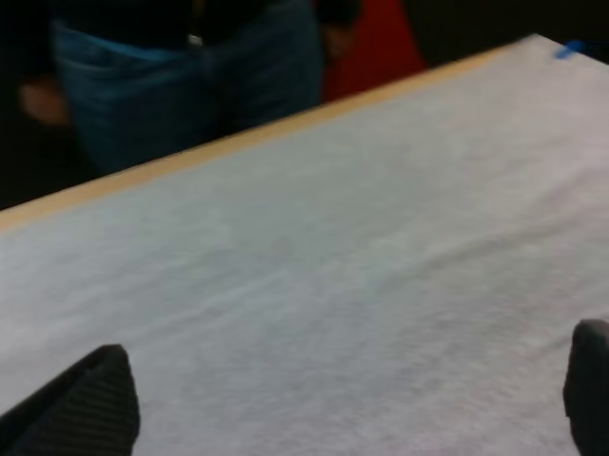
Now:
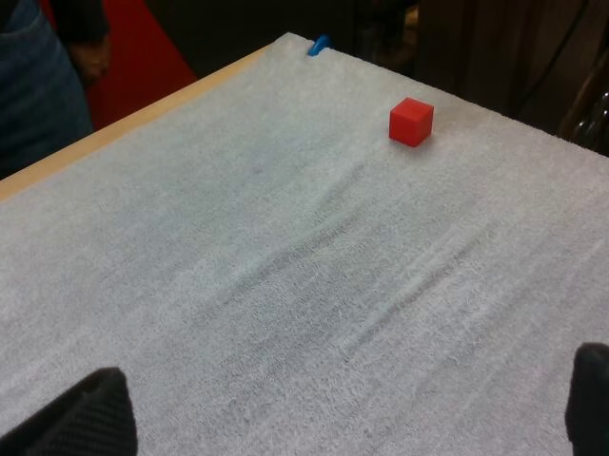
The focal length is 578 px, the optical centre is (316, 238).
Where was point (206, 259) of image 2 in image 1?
[405, 232]
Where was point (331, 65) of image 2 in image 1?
[579, 70]
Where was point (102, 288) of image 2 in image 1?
[306, 238]
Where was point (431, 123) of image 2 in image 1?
out of view
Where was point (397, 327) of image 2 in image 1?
hidden
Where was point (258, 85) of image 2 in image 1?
[494, 81]
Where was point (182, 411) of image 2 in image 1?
[353, 363]
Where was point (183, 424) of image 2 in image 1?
[352, 375]
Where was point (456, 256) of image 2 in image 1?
out of view
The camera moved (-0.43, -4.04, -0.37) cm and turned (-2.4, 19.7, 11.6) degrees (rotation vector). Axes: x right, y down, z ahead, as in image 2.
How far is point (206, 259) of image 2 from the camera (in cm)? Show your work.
In image 1: (405, 232)
Lens distortion: small
Corrected for the turn = (405, 232) rotated by (2.4, -19.7, -11.6) degrees = (200, 210)
Disparity in y = 210 - 259 = -49 px
Pixels from centre = 210 - 238 = -28 px
Depth = (focal length * move down - pixels from centre * move ahead) / disparity = (578 * (-4.04) - (-28) * (-0.37)) / (-49) = (-2335.12 - 10.36) / (-49) = -2345.48 / (-49) = 47.9 cm
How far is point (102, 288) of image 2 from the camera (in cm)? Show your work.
In image 1: (306, 238)
Lens distortion: small
Corrected for the turn = (306, 238) rotated by (2.4, -19.7, -11.6) degrees = (97, 236)
Disparity in y = 236 - 288 = -52 px
Pixels from centre = 236 - 238 = -2 px
Depth = (focal length * move down - pixels from centre * move ahead) / disparity = (578 * (-4.04) - (-2) * (-0.37)) / (-52) = (-2335.12 - 0.74) / (-52) = -2335.86 / (-52) = 44.9 cm
